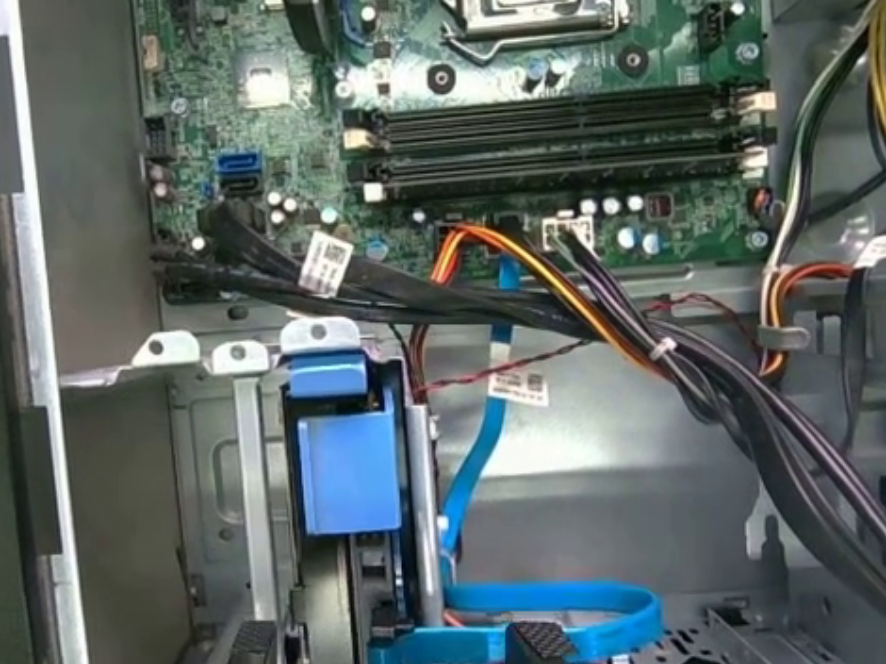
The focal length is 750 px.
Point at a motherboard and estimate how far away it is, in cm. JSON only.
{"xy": [374, 72], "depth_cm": 29.6}
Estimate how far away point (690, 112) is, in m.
0.285
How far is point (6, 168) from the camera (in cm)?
15.3
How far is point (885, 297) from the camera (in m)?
0.225
